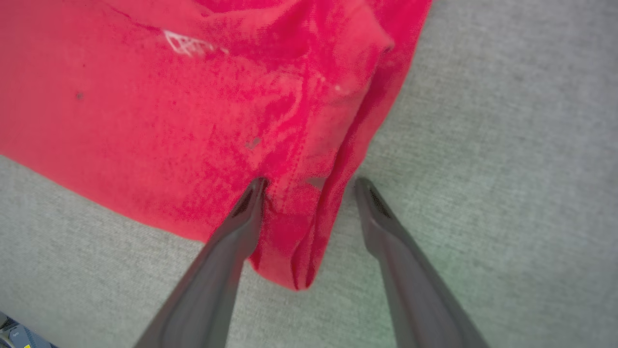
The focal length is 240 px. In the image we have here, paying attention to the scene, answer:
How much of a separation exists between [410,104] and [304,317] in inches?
3.96

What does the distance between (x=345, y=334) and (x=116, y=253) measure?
11.9 centimetres

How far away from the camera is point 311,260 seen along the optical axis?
0.100m

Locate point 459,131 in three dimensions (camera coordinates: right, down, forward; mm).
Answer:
(56, -15, 85)

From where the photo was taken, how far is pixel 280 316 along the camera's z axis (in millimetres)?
107

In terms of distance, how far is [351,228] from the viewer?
0.314ft

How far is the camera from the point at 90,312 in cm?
12.4

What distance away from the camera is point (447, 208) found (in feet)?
0.293

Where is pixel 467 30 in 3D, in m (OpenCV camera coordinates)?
(0.057, -0.050, 0.081)

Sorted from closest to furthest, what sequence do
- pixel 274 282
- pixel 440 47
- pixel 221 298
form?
1. pixel 221 298
2. pixel 440 47
3. pixel 274 282

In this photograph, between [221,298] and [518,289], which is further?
[518,289]

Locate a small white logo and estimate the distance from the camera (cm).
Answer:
[186,44], 9.0 cm

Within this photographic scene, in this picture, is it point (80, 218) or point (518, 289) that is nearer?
point (518, 289)

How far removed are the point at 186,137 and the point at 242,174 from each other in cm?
2.8

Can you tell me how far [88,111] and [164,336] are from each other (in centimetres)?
10.3

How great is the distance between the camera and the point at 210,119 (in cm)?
9.5

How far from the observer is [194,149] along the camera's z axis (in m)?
0.098

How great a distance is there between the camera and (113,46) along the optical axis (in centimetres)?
9.5
